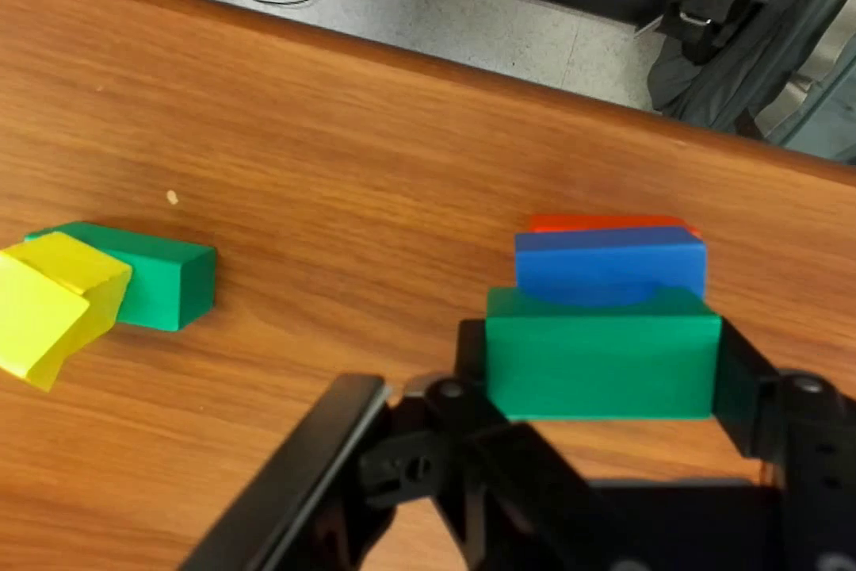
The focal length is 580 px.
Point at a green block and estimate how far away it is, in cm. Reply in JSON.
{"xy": [604, 360], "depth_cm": 15.5}
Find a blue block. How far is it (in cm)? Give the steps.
Position in the image: (611, 260)
Opposite edges: (515, 268), (706, 264)
Span in pixels = √((706 - 515)² + (268 - 264)²) = 191 px
Actual span ≈ 5.7 cm
Depth = focal length × actual span / span in pixels = 580 × 5.7 / 191 = 17.3 cm
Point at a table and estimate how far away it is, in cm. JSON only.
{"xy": [310, 158], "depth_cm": 24.3}
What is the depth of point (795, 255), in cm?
25.8
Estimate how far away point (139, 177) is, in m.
0.25
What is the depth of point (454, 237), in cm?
25.2
